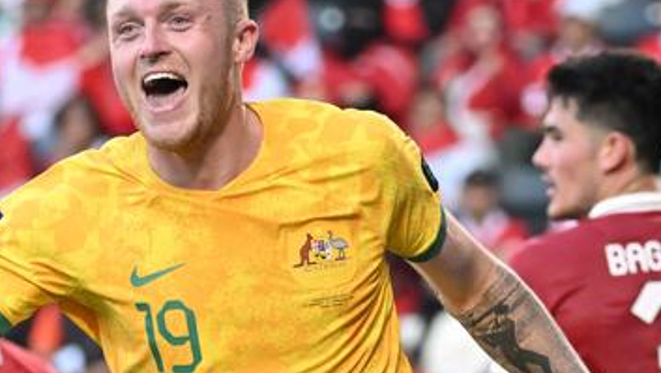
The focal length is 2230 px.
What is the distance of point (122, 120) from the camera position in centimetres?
1441

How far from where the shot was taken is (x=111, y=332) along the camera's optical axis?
15.7 ft

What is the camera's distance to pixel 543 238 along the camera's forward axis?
607 cm

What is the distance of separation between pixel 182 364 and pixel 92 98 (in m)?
9.88

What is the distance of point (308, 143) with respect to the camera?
488 cm

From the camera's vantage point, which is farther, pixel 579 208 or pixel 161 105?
pixel 579 208

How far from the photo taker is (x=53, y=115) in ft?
48.3

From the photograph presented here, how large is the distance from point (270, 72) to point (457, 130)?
1.28 m

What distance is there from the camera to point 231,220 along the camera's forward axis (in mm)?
4754

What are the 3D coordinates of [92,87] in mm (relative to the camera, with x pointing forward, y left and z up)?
(14557, 1556, 649)

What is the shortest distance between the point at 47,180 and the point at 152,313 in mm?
367

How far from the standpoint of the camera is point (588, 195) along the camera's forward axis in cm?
626

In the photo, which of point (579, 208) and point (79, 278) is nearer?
point (79, 278)

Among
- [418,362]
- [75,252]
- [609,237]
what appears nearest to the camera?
[75,252]

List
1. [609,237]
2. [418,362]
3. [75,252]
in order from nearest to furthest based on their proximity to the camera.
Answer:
[75,252] → [609,237] → [418,362]

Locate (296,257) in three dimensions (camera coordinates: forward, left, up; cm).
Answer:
(476, 7, -15)

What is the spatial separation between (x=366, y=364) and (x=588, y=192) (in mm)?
1616

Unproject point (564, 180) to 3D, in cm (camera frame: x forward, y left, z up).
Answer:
(629, -66, 2)

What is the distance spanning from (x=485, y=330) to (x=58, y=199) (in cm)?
108

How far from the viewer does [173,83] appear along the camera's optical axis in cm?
473

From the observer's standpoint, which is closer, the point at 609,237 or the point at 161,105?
the point at 161,105

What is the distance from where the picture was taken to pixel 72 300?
15.7ft

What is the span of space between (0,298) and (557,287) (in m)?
1.87
